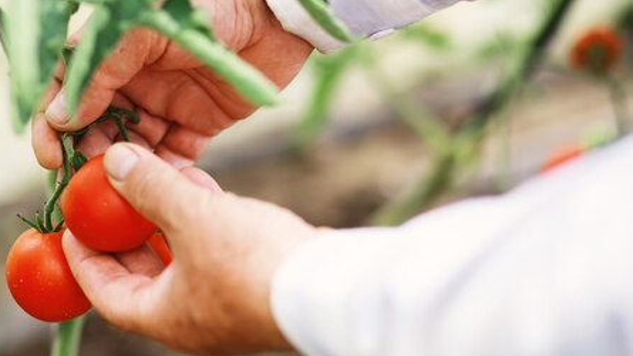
In the comparison between the green leaf at (26, 3) and the ripe red tomato at (101, 211), the closer to the camera is the green leaf.
The actual length of the ripe red tomato at (101, 211) is close to 5.9 centimetres.
